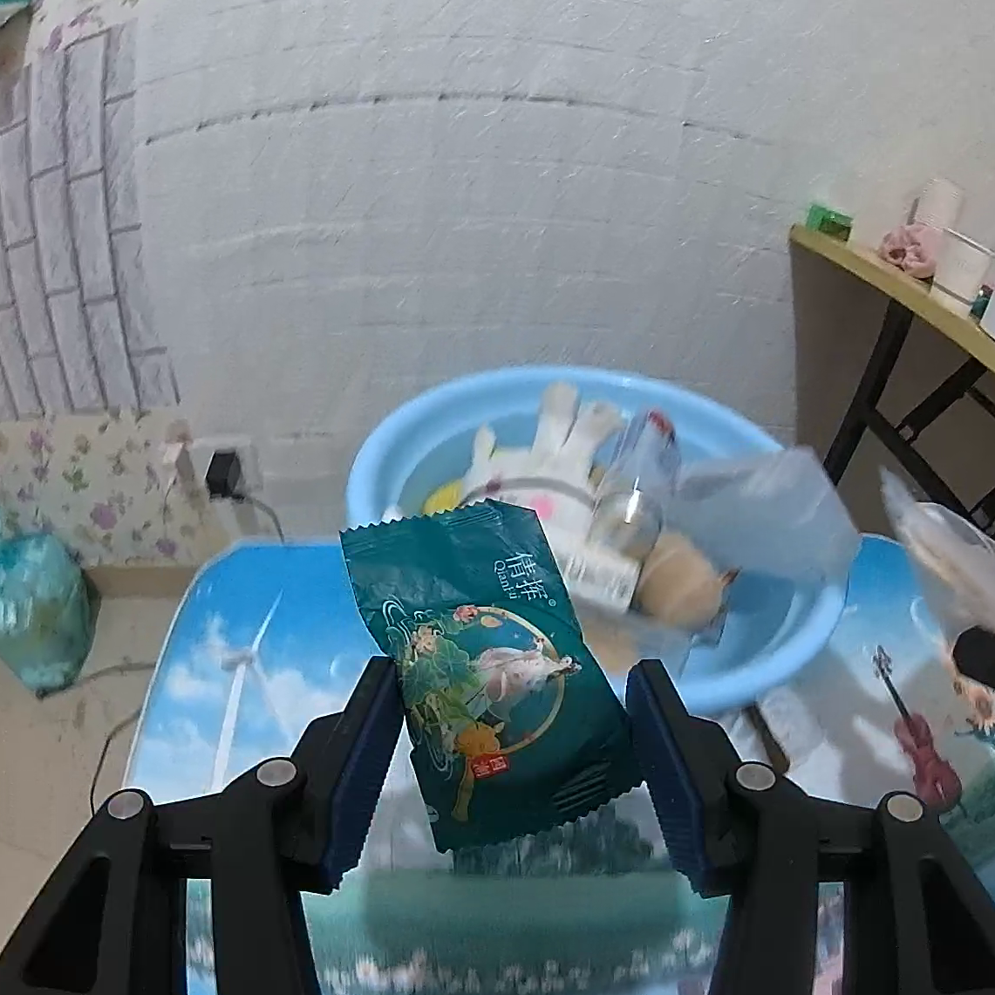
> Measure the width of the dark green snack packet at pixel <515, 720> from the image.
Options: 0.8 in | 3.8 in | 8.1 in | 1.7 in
1.7 in
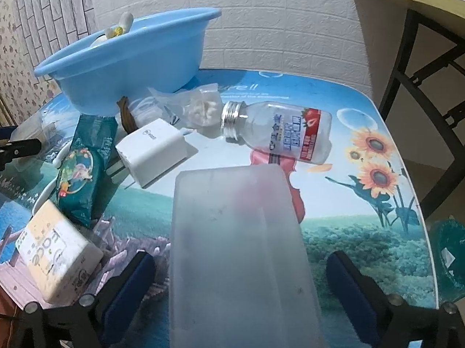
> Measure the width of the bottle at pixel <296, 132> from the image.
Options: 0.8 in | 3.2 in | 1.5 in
1.5 in
